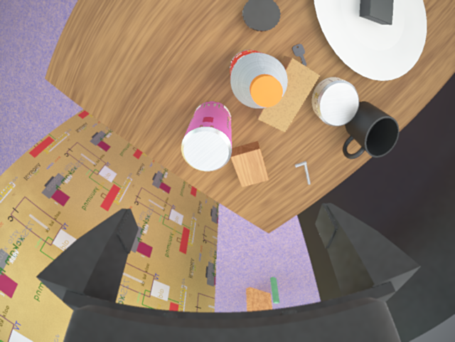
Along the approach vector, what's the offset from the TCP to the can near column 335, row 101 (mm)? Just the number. 240
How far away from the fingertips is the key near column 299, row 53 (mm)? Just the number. 309
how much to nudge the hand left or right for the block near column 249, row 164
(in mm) 46 right
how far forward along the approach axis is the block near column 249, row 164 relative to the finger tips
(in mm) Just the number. 253
